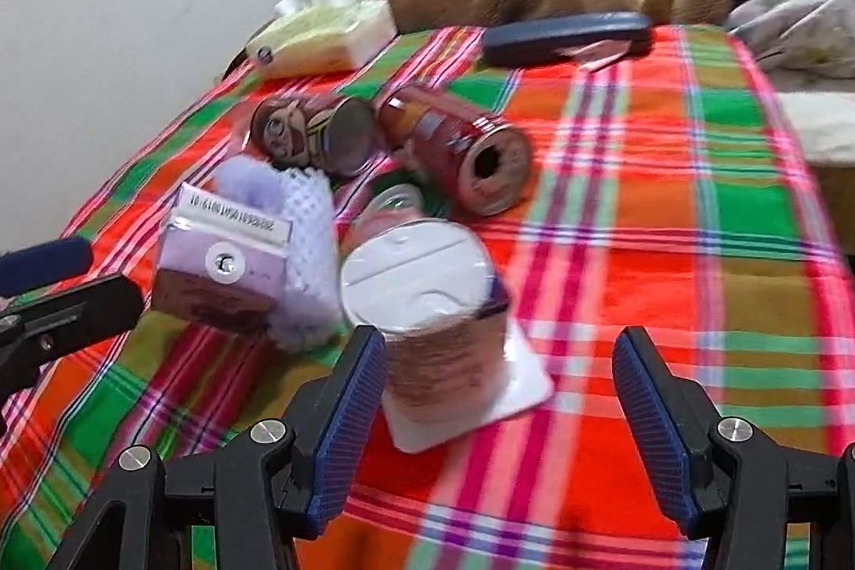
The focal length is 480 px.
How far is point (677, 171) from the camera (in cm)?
25.1
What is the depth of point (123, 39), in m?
0.876
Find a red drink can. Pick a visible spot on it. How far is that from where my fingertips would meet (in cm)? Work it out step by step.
Where the fingertips would meet: pixel (497, 351), depth: about 12.9 cm
Red drink can: pixel (477, 156), depth: about 22.6 cm
Ahead = object depth - fingertip depth = 22.6 - 12.9 = 9.7 cm
Right of the fingertips: about -0.9 cm
Down from the fingertips: about -6.6 cm
Total distance = sqrt(ahead^2 + right^2 + down^2) = sqrt(9.7^2 + (-0.9)^2 + (-6.6)^2) = 11.8 cm
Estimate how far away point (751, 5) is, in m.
0.501
